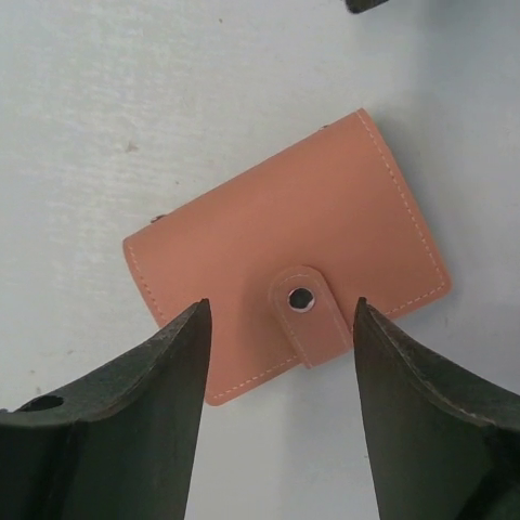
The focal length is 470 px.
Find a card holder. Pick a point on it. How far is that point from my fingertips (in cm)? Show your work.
Where the fingertips would meet: pixel (280, 313), depth ≈ 14.9 cm
Card holder: pixel (302, 238), depth ≈ 16.8 cm
Ahead = object depth - fingertip depth = 16.8 - 14.9 = 1.9 cm
Right of the fingertips ≈ 0.8 cm
Down from the fingertips ≈ -2.4 cm
Total distance = √(ahead² + right² + down²) = √(1.9² + 0.8² + (-2.4)²) = 3.2 cm
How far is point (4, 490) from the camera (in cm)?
4.6
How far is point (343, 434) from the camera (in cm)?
20.9
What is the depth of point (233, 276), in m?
0.17
